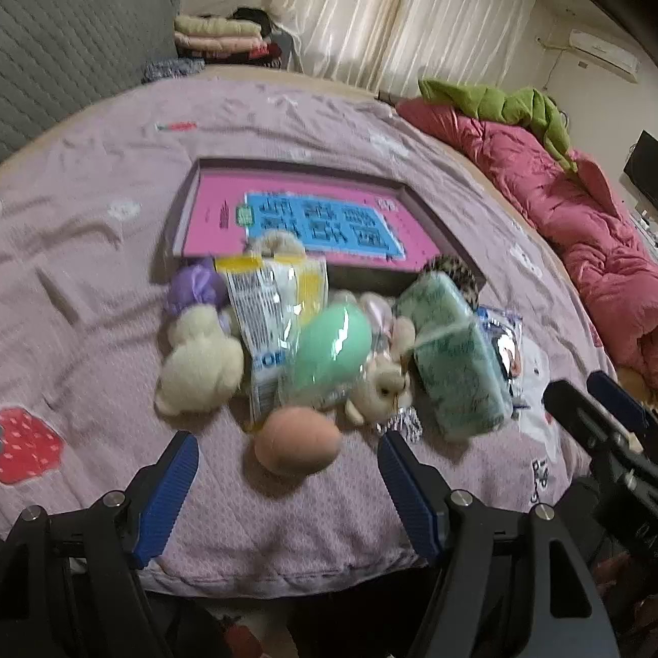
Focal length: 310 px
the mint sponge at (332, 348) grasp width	1.6 in.
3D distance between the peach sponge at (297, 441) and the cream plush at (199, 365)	2.5 in.
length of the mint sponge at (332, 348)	2.3 in.
